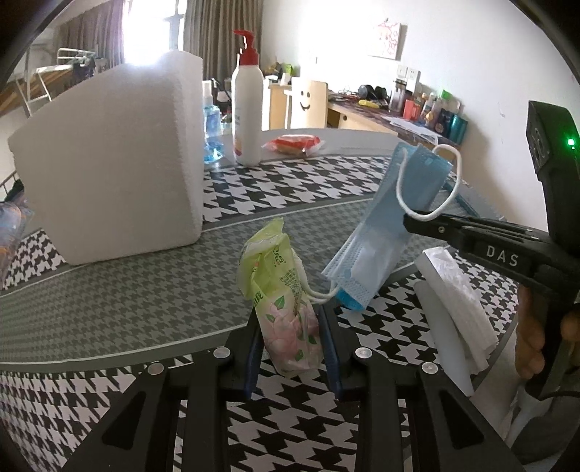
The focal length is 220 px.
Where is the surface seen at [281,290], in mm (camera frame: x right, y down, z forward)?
(-4, 16, 99)

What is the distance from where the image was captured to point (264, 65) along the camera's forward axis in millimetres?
2390

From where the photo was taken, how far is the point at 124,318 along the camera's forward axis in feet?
0.432

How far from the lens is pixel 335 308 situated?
0.159 m

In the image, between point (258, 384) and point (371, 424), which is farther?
point (258, 384)

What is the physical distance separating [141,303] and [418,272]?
0.802 feet

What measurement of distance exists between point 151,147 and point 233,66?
370.4 centimetres

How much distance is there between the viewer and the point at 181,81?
10.0 cm

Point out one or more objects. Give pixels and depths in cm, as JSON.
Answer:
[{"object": "large white foam block", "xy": [116, 171], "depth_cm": 11.4}, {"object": "blue face mask", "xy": [392, 225], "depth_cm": 16.6}, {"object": "white pump bottle", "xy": [247, 109], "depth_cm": 23.8}, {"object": "red packet", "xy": [294, 143], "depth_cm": 32.6}]

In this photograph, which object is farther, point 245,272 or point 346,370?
point 245,272

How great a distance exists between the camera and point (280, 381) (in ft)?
0.394

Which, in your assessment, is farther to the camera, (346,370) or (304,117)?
(304,117)

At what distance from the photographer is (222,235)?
0.200m

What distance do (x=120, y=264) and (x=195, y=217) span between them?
0.089m

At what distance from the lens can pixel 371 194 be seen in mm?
275

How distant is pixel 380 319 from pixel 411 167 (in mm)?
114

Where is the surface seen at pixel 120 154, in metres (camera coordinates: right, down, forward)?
(-0.115, -0.066, 0.107)

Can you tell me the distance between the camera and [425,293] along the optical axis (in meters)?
0.163
